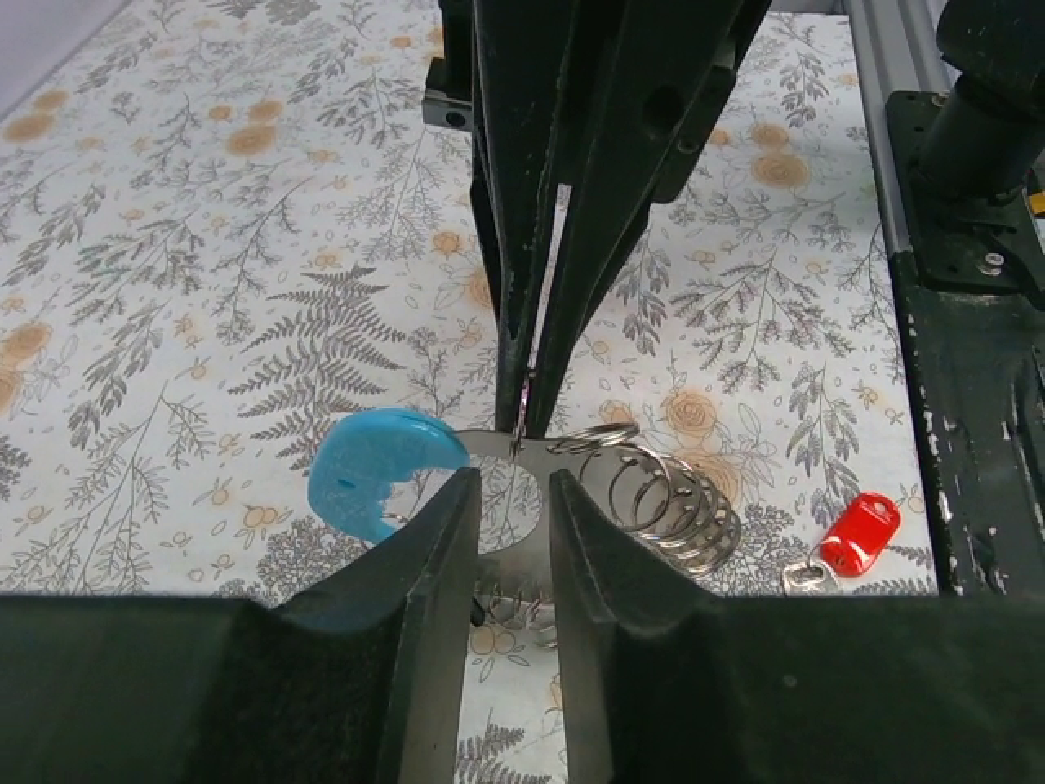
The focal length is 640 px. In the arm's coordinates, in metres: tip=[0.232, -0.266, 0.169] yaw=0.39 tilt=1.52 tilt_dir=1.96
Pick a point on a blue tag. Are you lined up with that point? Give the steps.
Blue tag: at (376, 448)
Going straight down, the gripper lands at: (537, 660)
Error right in the image ≈ -0.036 m
Error up in the image ≈ 0.016 m
Image right, in the arm's axes = (cos(yaw), sin(yaw)) = (cos(0.39), sin(0.39)) = (0.925, 0.380)
Image up, in the arm's axes = (-sin(yaw), cos(yaw)) = (-0.380, 0.925)
Move = error right × image right + error up × image up = -0.036 × (0.925, 0.380) + 0.016 × (-0.380, 0.925) = (-0.039, 0.001) m
Target = tip + move = (0.232, -0.266) + (-0.039, 0.001) = (0.193, -0.265) m
Length of the move = √((-0.039)² + 0.001²) = 0.039 m
Lined up (within 0.02 m)? 0.039 ≥ 0.02, so no
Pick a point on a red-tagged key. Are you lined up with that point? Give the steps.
Red-tagged key: at (858, 538)
Going straight down, the gripper lands at: (537, 660)
Error right in the image ≈ 0.148 m
Error up in the image ≈ 0.048 m
Image right, in the arm's axes = (cos(yaw), sin(yaw)) = (cos(0.39), sin(0.39)) = (0.925, 0.380)
Image up, in the arm's axes = (-sin(yaw), cos(yaw)) = (-0.380, 0.925)
Move = error right × image right + error up × image up = 0.148 × (0.925, 0.380) + 0.048 × (-0.380, 0.925) = (0.119, 0.101) m
Target = tip + move = (0.232, -0.266) + (0.119, 0.101) = (0.351, -0.165) m
Length of the move = √(0.119² + 0.101²) = 0.156 m
Lined up (within 0.02 m)? 0.156 ≥ 0.02, so no
